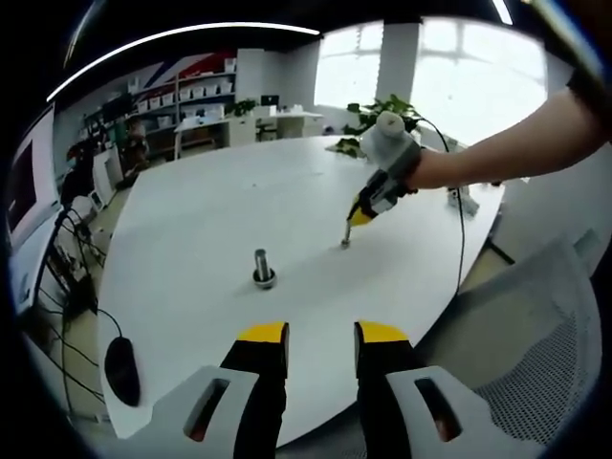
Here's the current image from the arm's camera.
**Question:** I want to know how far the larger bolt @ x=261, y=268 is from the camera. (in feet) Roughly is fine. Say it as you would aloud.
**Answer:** one foot

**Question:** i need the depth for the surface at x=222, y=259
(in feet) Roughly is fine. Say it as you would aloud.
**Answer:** one foot

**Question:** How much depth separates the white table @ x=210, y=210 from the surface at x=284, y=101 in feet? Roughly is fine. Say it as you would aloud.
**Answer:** fourteen feet

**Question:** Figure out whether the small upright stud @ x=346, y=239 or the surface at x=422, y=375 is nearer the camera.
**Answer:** the surface at x=422, y=375

